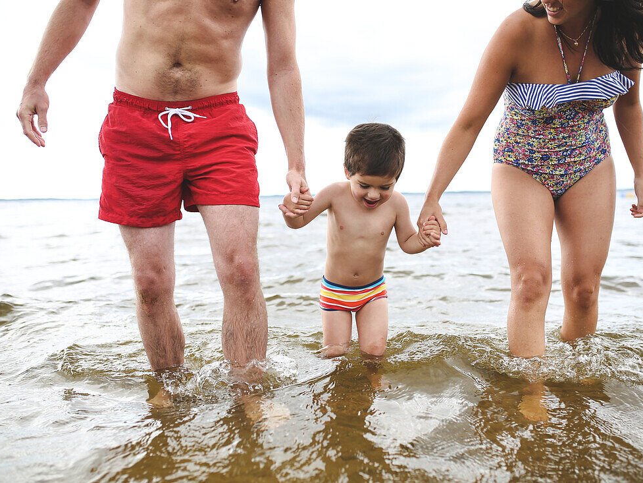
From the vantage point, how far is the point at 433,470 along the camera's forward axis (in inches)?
75.3

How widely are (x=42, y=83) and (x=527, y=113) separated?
8.77 feet

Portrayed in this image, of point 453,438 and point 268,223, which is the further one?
point 268,223

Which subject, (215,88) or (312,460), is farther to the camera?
(215,88)

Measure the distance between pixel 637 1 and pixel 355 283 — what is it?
7.65 ft

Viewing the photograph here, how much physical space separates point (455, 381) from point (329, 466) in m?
1.22

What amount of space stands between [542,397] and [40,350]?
3.34m

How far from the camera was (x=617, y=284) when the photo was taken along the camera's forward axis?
6.21 m

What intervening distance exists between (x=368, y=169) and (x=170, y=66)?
1.32 metres

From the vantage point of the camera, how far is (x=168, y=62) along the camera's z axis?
2593 millimetres

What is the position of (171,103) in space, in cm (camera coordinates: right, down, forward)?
(-76, -69, 265)

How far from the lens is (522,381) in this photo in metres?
2.78

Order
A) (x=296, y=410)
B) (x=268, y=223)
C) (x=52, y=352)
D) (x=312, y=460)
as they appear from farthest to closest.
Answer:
(x=268, y=223), (x=52, y=352), (x=296, y=410), (x=312, y=460)

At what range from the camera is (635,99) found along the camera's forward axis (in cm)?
311

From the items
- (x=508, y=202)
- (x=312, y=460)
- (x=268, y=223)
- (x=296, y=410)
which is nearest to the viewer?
(x=312, y=460)

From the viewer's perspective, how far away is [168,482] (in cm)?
184

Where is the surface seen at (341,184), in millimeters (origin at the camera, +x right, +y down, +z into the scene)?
(148, -413, 3751)

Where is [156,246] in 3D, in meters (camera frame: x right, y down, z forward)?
(-0.85, 0.02, 2.72)

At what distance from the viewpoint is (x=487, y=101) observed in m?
2.85

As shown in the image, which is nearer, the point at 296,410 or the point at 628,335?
the point at 296,410

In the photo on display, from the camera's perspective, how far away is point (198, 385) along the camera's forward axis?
2.75 m

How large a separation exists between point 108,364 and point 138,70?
6.34 ft

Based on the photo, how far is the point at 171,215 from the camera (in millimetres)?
2760
